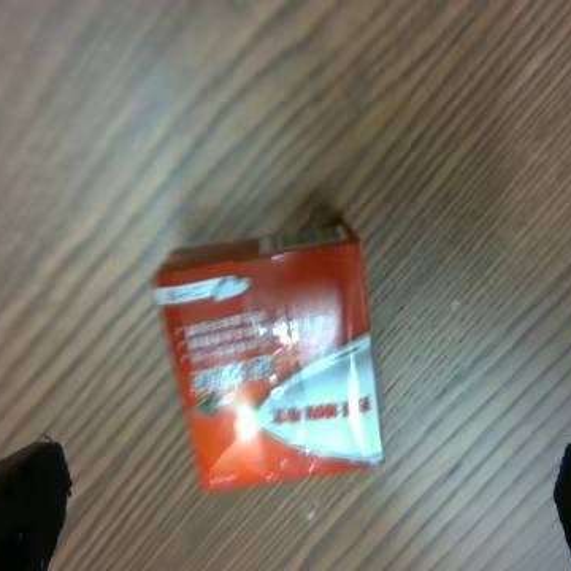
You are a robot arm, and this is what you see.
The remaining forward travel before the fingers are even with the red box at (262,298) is nine centimetres.
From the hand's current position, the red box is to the left.
